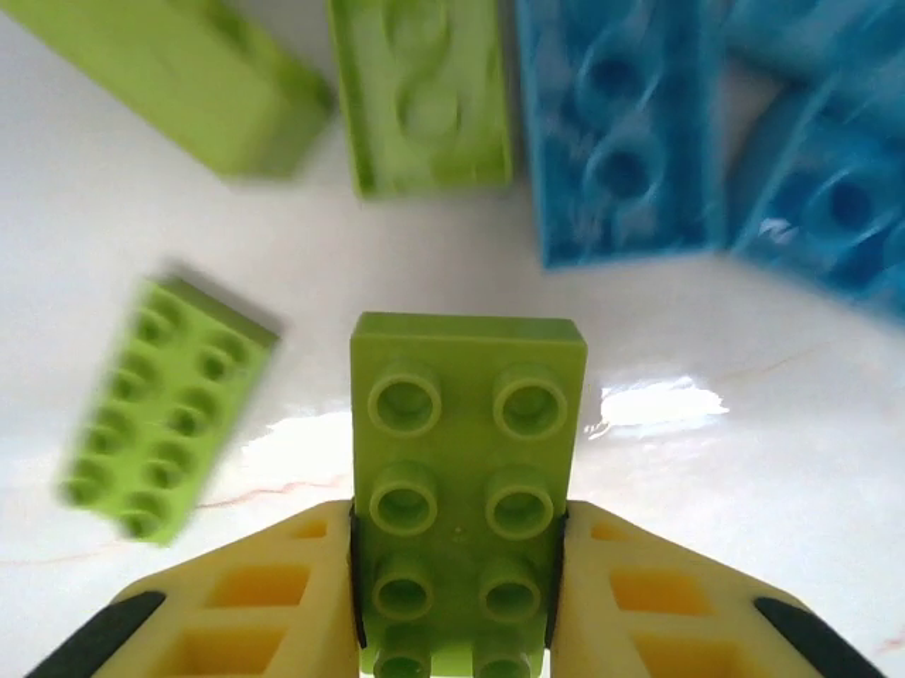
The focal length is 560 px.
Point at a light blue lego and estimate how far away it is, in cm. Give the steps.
Position in the image: (617, 71)
Endpoints: (528, 134), (716, 122)
Size in the image = √((716 − 528)² + (134 − 122)²) = 188 px
Actual size ≈ 3.1 cm
Depth = focal length × actual size / size in the image = 560 × 3.1 / 188 = 9.2 cm
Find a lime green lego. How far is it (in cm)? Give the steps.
Position in the image: (467, 401)
Endpoints: (355, 495), (566, 495)
Size in the image = 566 − 355 = 211 px
Actual size ≈ 3.0 cm
Depth = focal length × actual size / size in the image = 560 × 3.0 / 211 = 8.0 cm
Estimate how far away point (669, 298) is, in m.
0.123
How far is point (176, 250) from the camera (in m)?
0.129
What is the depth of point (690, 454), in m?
0.132
